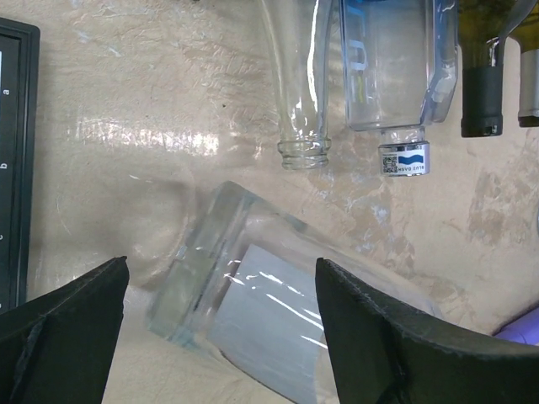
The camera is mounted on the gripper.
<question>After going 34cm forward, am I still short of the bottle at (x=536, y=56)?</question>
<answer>no</answer>
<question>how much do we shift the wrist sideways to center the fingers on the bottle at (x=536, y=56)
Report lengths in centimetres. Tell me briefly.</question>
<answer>28cm right, approximately.</answer>
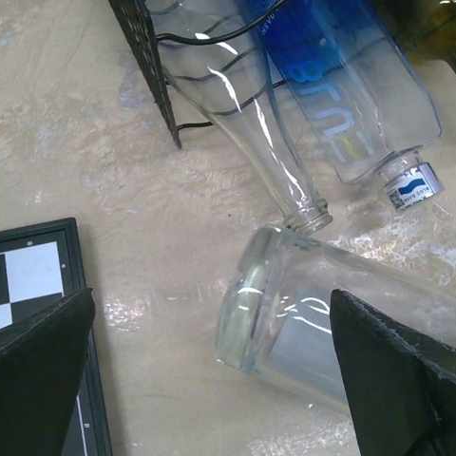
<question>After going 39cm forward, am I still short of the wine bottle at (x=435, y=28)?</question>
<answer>no</answer>
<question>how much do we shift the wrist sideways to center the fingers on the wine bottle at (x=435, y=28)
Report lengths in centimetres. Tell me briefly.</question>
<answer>16cm right, approximately.</answer>
